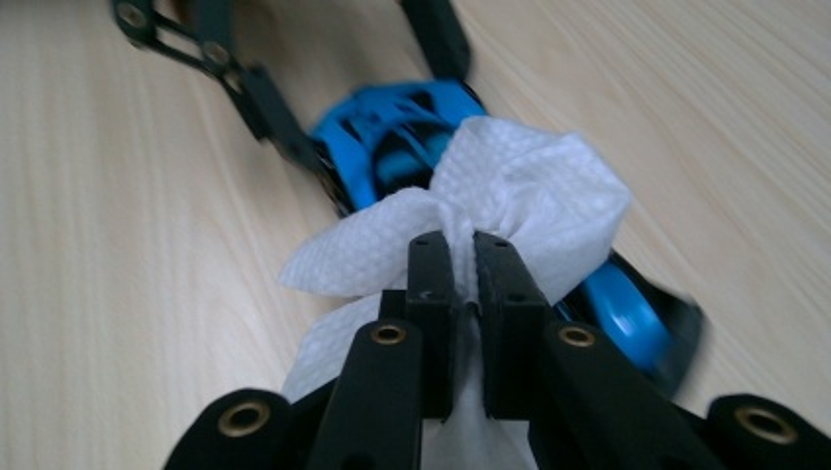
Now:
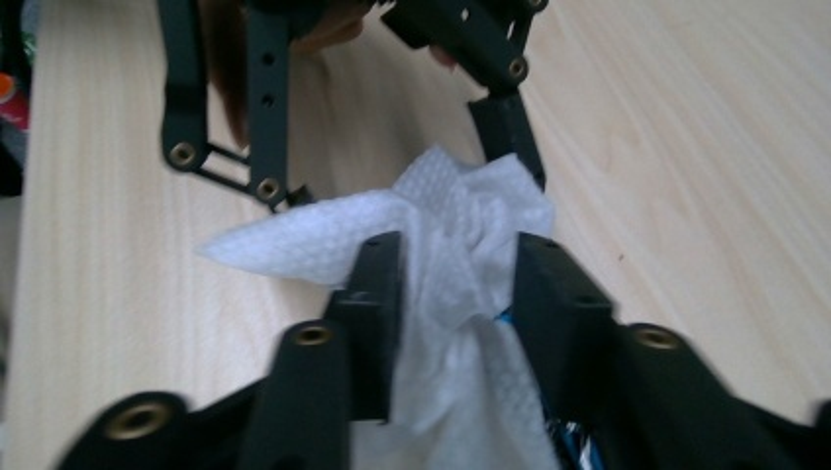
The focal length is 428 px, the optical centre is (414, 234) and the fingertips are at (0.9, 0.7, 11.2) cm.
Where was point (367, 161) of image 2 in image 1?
[320, 84]
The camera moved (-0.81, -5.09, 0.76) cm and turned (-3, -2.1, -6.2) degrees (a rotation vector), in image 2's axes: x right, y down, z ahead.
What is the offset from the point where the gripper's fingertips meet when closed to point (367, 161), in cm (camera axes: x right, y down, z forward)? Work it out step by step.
In image 1: (320, 84)
Lens distortion: small
Corrected for the turn = (320, 84) rotated by (3, 2.1, 6.2) degrees = (353, 51)
Parallax in y = 51 − 161 = -110 px
Pixels from centre = 51 − 234 = -183 px
Depth = (focal length × move down − pixels from centre × move ahead) ÷ parallax = (428 × (-5.09) − (-183) × 0.76) ÷ (-110) = (-2178.52 − (-139.08)) ÷ (-110) = -2039.44 ÷ (-110) = 18.5 cm
Right of the camera = (x − centre x) × depth ÷ focal length = (367 − 414) × 18.5 ÷ 428 = -2.0 cm
Down from the camera = (y − centre y) × depth ÷ focal length = (161 − 234) × 18.5 ÷ 428 = -3.2 cm
Offset = (right, down, depth) − fingertips = (-2.0, -3.2, 18.5) − (0.9, 0.7, 11.2) = (-2.9, -3.9, 7.3) cm
Between the fingers? no
